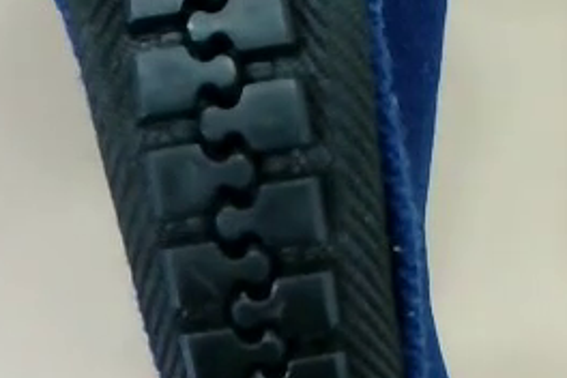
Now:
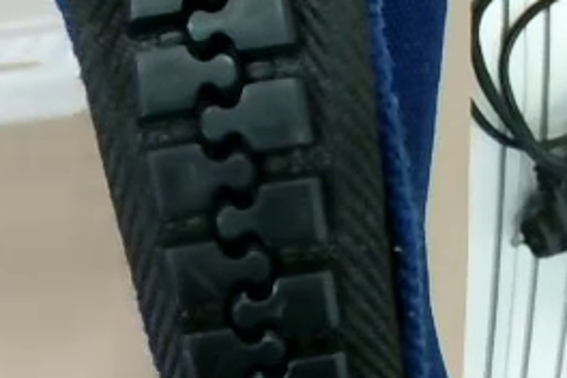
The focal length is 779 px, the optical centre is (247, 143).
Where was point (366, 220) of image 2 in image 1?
on the gripper
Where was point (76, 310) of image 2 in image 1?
out of view
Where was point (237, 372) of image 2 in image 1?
on the gripper
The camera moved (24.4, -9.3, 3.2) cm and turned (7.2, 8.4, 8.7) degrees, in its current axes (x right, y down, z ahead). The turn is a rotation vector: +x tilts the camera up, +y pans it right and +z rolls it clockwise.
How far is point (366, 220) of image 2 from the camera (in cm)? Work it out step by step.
Match in image 1: it moves with the camera, so can't triangulate
Depth: about 6.7 cm
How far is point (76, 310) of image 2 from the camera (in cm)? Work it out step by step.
Match in image 1: out of view, so can't triangulate
Depth: about 33.3 cm
